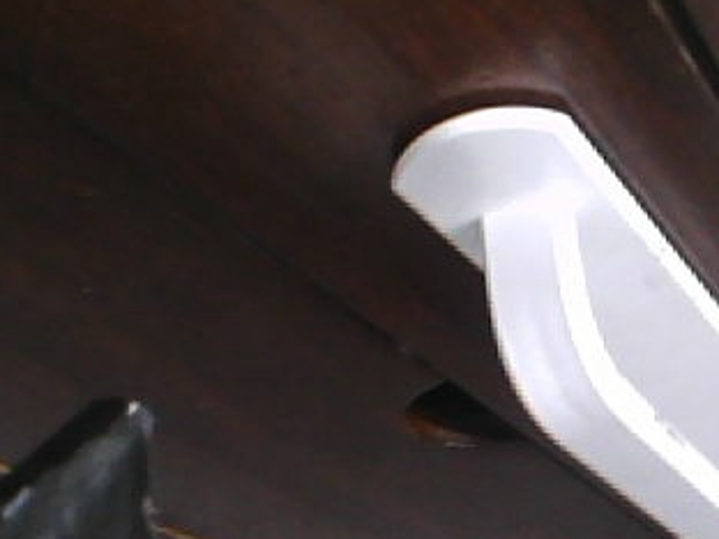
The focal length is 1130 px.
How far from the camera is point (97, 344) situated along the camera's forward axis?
219 mm

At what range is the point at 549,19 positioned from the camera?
146 mm

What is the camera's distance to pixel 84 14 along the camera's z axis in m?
0.144

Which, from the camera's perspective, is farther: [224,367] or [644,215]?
[224,367]

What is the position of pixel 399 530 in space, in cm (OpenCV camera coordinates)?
(1.1, 7.0, 31.4)

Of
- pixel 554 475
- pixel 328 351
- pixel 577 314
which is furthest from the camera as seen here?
pixel 554 475

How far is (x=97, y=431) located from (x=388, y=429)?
153mm

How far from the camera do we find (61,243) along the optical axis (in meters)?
0.189

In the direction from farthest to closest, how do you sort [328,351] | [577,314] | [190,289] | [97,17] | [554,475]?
1. [554,475]
2. [328,351]
3. [190,289]
4. [577,314]
5. [97,17]

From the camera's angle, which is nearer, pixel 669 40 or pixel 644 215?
pixel 669 40

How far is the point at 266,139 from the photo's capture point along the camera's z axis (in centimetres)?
16.6

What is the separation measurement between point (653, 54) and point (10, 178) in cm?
9.6

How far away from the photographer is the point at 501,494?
0.291 meters

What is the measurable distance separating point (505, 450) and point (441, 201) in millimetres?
109

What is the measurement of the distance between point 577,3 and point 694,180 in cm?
4.7

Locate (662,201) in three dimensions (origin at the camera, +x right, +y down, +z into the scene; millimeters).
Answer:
(49, -11, 182)

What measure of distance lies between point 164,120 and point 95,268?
0.043 meters

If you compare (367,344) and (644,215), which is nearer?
(644,215)

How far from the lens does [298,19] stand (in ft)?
0.475

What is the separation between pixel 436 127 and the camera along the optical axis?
6.39 inches

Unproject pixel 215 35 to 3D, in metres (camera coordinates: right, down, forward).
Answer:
(-0.019, -0.030, 0.147)

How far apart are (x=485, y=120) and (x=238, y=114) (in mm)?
35

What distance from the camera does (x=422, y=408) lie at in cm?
25.7
